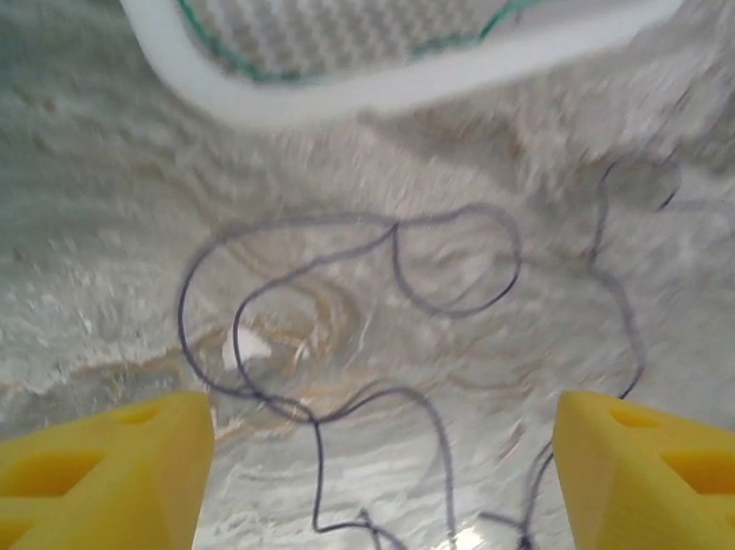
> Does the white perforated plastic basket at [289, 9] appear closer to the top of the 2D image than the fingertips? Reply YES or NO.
YES
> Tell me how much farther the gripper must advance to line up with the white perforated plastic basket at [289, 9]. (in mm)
around 242 millimeters
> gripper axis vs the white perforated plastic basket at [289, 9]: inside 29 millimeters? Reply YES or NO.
NO
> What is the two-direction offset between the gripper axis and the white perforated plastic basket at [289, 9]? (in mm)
left: 50 millimeters; up: 47 millimeters
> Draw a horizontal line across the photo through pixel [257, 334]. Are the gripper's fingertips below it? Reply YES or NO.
YES
